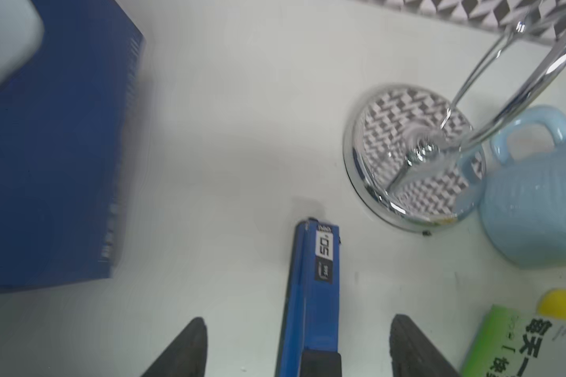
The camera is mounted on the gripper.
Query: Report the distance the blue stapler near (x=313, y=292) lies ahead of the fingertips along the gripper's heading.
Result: Roughly 0.071m
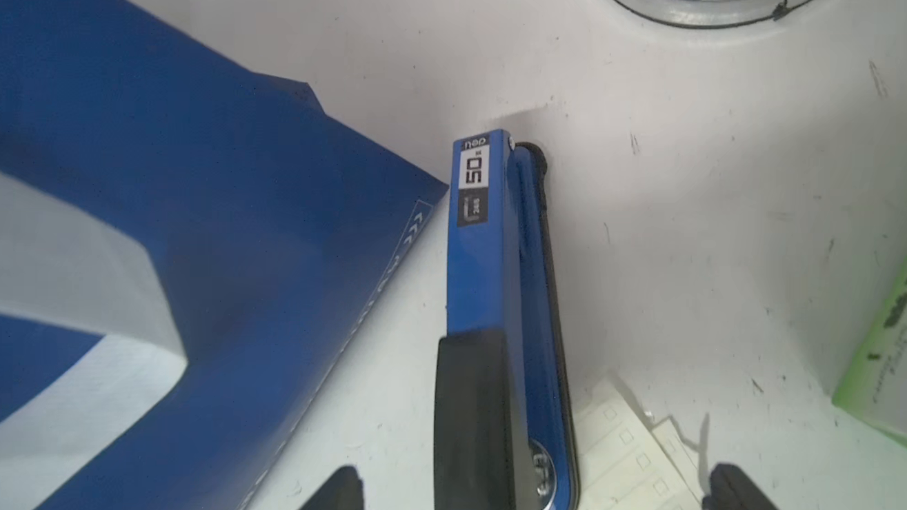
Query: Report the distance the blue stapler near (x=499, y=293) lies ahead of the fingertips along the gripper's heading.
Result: Roughly 0.070m
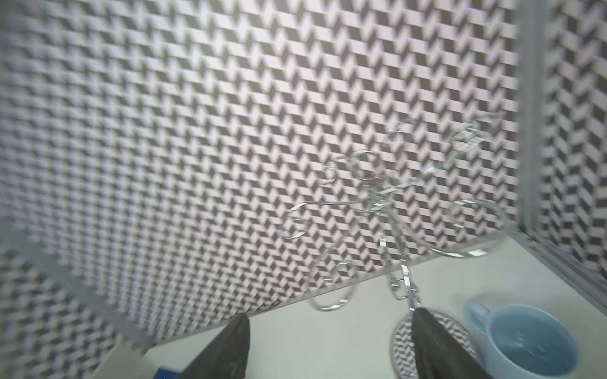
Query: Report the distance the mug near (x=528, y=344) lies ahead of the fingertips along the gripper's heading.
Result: Roughly 0.125m
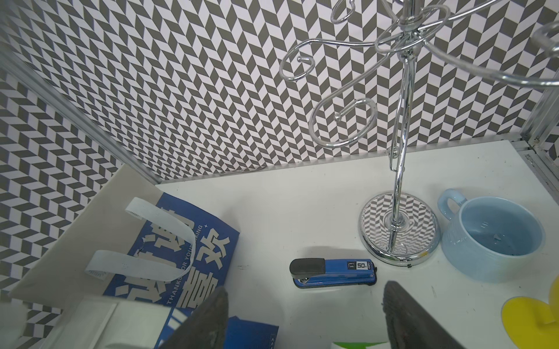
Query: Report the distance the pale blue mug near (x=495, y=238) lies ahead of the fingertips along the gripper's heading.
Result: Roughly 0.186m
